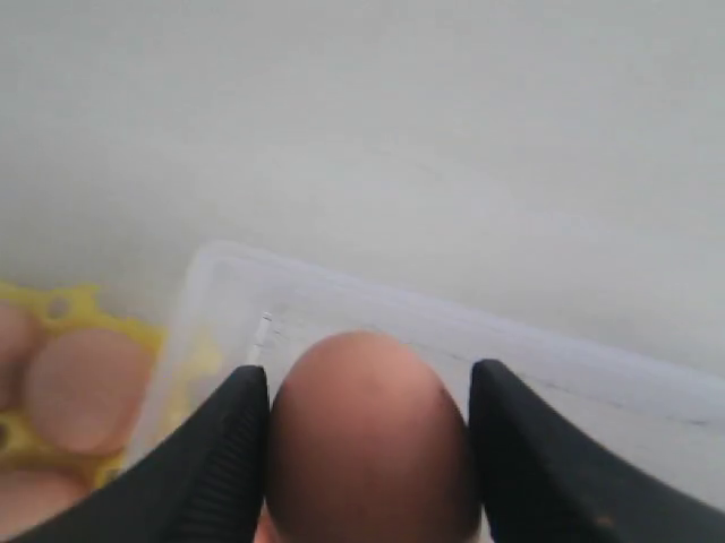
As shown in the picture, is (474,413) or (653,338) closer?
(474,413)

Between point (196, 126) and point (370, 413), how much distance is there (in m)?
0.214

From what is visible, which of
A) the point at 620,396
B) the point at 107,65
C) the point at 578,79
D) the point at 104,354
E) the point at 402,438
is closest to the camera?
the point at 402,438

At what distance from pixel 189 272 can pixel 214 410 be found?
0.547 feet

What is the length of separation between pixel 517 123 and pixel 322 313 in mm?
121

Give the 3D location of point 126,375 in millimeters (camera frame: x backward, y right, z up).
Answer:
(-184, -77, -41)

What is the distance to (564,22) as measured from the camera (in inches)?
10.28

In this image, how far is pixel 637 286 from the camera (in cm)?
22.5

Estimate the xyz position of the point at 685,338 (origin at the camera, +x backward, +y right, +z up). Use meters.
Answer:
(-0.216, 0.125, -0.034)

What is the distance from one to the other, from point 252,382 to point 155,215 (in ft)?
0.588

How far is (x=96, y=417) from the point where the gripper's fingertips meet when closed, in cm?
10.6

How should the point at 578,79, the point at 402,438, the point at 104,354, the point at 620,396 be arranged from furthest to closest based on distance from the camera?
the point at 578,79
the point at 620,396
the point at 104,354
the point at 402,438

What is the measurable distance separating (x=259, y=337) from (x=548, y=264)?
0.125 metres

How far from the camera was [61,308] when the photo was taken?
210 millimetres

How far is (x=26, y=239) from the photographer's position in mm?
270

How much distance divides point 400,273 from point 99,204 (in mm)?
149

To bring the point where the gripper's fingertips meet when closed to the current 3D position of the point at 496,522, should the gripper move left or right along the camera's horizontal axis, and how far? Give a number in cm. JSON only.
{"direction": "right", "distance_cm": 2.3}

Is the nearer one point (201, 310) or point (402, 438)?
point (402, 438)

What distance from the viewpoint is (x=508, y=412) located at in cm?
9.3

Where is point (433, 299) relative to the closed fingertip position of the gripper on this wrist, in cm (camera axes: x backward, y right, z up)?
(-11.3, 2.9, 1.3)

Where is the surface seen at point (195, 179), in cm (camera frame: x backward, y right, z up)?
(-26.6, -7.9, 3.3)

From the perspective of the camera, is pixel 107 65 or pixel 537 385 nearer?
pixel 537 385

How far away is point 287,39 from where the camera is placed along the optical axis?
11.03 inches

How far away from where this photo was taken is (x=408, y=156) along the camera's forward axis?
0.834 ft

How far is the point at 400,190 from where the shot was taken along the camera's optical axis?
25.1 centimetres

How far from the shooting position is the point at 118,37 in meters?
0.294

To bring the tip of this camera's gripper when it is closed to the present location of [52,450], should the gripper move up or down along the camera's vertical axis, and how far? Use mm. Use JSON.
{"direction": "down", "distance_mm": 36}
